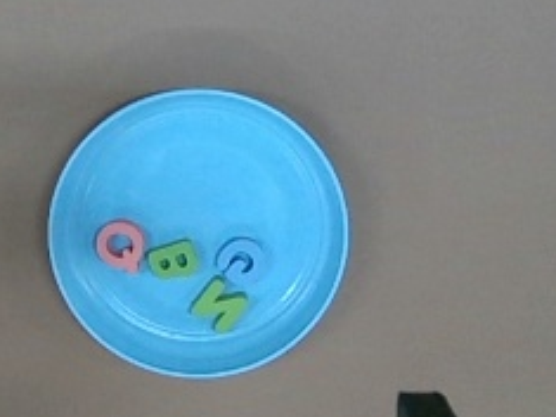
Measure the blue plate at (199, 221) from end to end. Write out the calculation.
Physical size ≈ 19.7 cm
Endpoints: (50, 234), (348, 234)
Apparent size = 348 − 50 = 298 px
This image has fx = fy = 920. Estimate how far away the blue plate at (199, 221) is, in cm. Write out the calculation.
Depth = focal length × physical size ÷ apparent size = 920 × 19.7 ÷ 298 = 60.8 cm
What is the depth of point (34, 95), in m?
0.615
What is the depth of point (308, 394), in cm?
64.6
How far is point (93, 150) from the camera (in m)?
0.602
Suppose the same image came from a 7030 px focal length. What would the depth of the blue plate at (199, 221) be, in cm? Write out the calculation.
Depth = focal length × physical size ÷ apparent size = 7030 × 19.7 ÷ 298 = 464.7 cm
